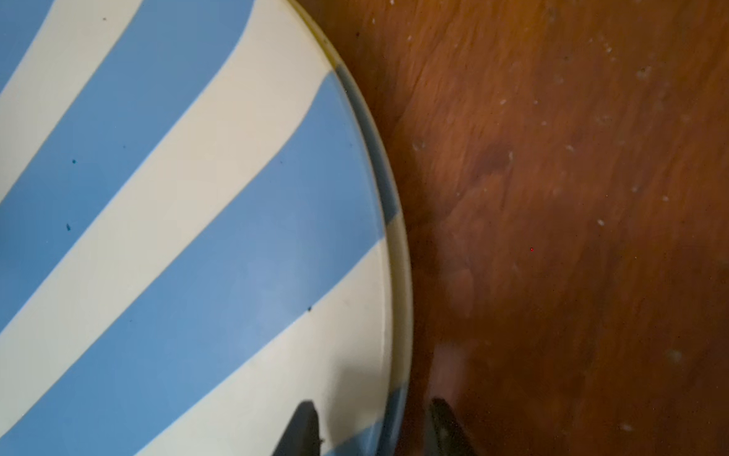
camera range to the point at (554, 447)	10.0 cm
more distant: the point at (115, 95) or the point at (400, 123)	the point at (115, 95)
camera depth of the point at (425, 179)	10.5 cm
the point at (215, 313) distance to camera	12.0 cm
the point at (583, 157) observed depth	9.1 cm
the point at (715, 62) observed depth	8.0 cm
